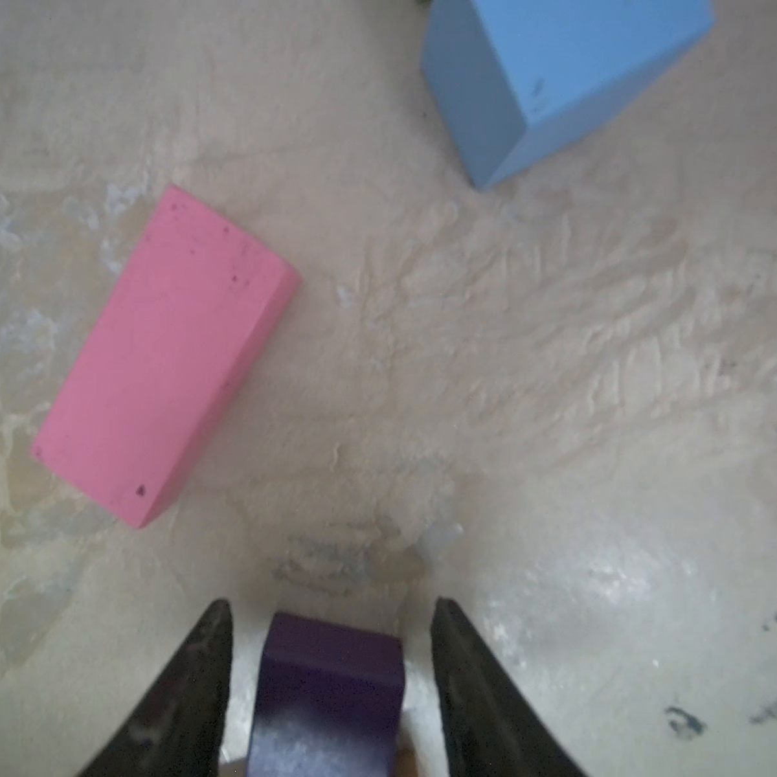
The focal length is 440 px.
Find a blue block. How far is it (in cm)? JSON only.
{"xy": [533, 68], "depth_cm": 6.7}
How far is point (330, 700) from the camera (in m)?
0.087
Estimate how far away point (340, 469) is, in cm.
10.3
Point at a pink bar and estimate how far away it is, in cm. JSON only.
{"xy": [205, 287], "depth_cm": 8.7}
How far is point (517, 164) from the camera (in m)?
0.088
